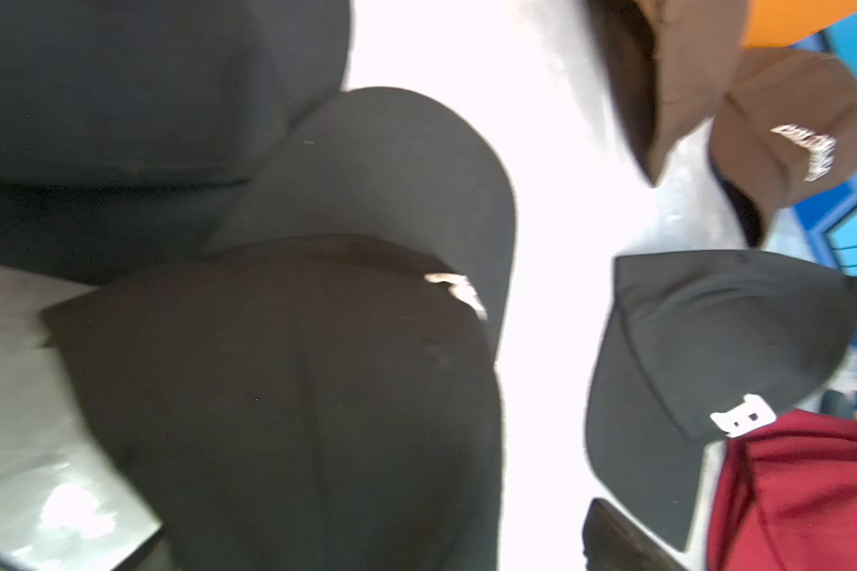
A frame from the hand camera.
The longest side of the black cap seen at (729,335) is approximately 205 mm.
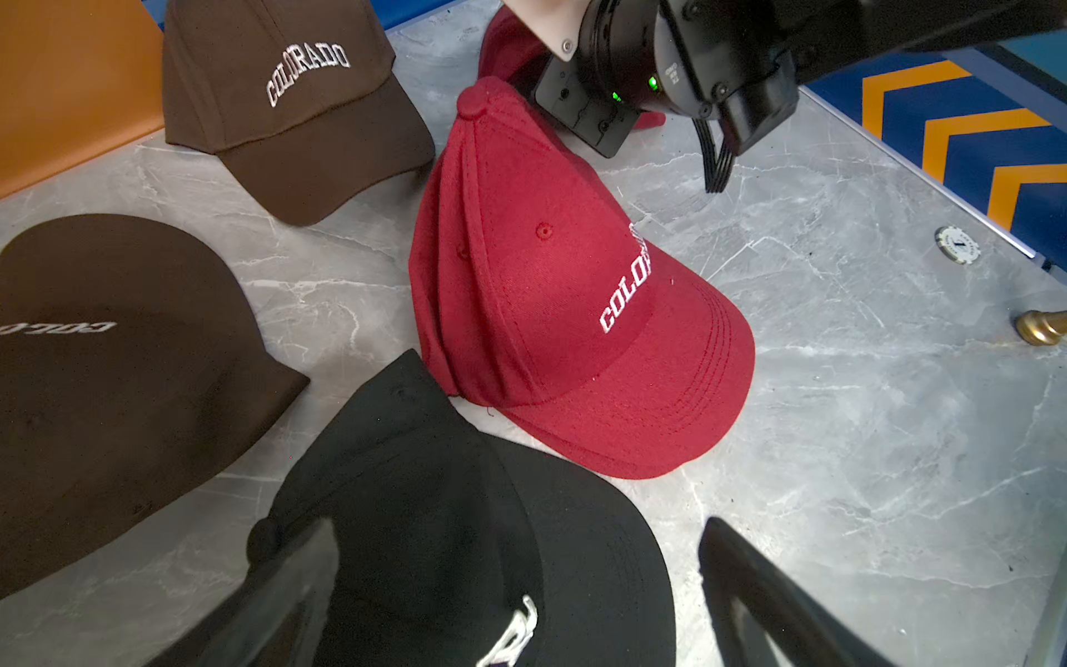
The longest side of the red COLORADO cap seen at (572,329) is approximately 224 mm.
